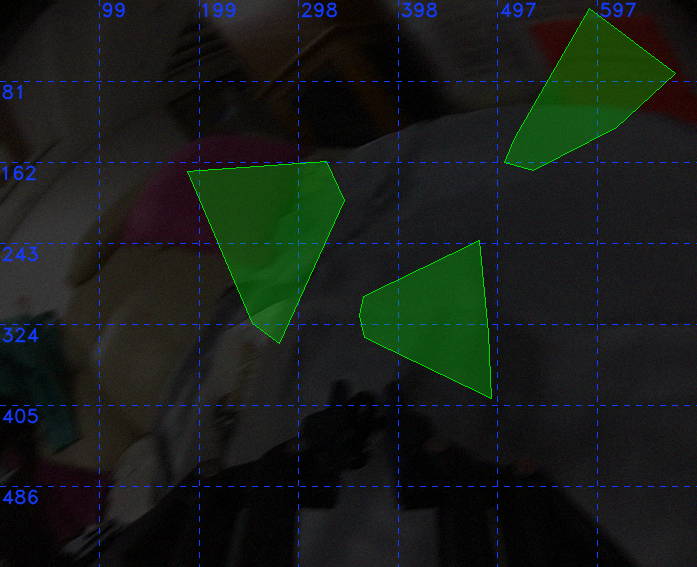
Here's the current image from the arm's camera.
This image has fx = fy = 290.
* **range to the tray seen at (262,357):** 29.5 cm
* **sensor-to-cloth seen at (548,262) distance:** 22.9 cm
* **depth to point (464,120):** 48.0 cm
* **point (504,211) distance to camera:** 33.0 cm
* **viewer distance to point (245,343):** 36.8 cm
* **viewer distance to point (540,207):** 29.4 cm
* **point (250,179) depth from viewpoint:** 59.0 cm
